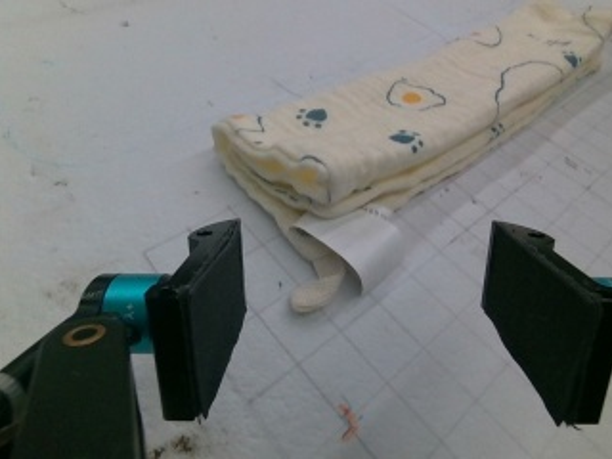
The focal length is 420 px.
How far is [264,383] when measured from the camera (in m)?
0.136

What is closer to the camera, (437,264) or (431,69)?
(437,264)

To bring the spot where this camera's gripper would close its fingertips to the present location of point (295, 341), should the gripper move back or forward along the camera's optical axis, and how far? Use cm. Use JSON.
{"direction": "forward", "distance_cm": 3.3}

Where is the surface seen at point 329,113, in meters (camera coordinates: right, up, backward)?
(0.012, 0.055, -0.198)

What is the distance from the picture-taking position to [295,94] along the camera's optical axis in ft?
0.784

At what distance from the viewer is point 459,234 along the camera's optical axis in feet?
0.603

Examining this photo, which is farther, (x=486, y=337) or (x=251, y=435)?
(x=486, y=337)

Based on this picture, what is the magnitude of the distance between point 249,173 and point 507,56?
18.1 centimetres

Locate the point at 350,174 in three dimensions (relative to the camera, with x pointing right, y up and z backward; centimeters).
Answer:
(1.7, 2.0, -15.5)

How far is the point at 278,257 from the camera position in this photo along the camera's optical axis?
168mm

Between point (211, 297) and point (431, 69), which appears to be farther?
point (431, 69)

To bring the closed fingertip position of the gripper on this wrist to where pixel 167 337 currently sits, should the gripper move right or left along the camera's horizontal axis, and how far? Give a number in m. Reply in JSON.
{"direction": "left", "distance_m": 0.038}

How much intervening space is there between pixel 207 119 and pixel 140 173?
1.90 inches

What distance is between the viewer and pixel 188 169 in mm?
194

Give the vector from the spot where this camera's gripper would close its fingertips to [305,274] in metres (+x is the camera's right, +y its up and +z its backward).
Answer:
(-0.015, -0.010, -0.051)

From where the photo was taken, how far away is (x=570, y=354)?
7.2cm

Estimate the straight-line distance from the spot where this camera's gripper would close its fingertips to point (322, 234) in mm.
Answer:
46

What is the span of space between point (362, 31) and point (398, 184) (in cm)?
17.0

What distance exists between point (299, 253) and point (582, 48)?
0.241 meters

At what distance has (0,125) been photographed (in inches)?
7.92

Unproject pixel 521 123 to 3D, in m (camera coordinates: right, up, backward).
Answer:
(0.125, 0.062, -0.235)

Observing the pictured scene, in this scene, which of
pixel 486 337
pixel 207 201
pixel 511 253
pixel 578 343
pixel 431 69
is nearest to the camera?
pixel 578 343

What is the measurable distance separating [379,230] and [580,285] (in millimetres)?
94

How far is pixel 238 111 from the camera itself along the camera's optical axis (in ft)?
0.736

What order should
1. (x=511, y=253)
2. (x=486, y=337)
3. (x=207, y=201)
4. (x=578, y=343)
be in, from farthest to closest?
1. (x=207, y=201)
2. (x=486, y=337)
3. (x=511, y=253)
4. (x=578, y=343)

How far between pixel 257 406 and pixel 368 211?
0.086m

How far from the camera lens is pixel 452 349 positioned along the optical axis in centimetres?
14.9
